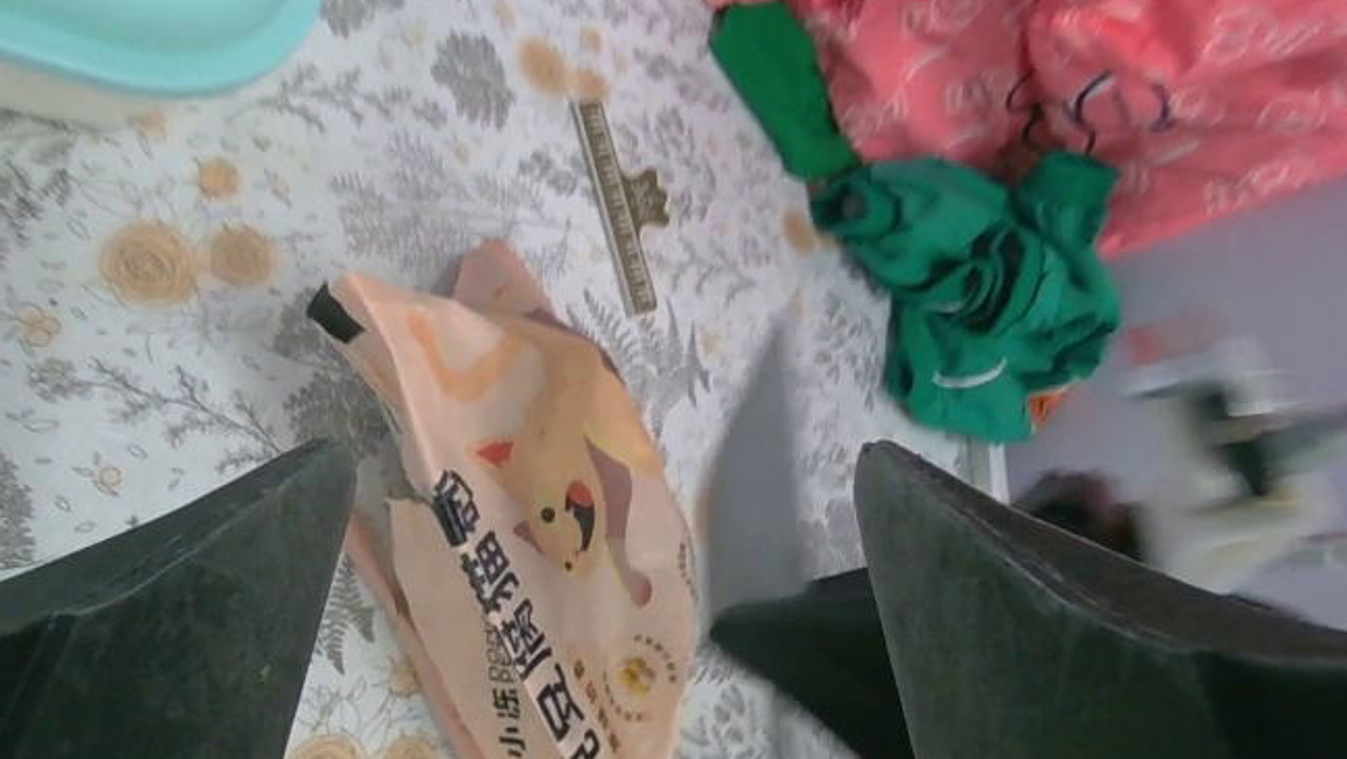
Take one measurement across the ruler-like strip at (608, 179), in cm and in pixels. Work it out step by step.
Actual size: about 14.6 cm
Endpoints: (587, 102), (645, 312)
Size in pixels = sqrt((645 - 587)^2 + (312 - 102)^2) = 218 px
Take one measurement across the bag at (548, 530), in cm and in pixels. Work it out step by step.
Actual size: about 14.7 cm
Endpoints: (384, 604), (663, 479)
Size in pixels = sqrt((663 - 384)^2 + (604 - 479)^2) = 306 px
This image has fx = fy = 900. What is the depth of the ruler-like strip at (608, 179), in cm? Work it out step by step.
Depth = focal length * actual size / size in pixels = 900 * 14.6 / 218 = 60.3 cm
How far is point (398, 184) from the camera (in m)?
0.486
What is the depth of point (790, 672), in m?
0.285
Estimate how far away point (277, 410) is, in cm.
41.2
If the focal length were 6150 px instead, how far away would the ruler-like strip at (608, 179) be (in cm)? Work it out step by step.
Depth = focal length * actual size / size in pixels = 6150 * 14.6 / 218 = 411.9 cm
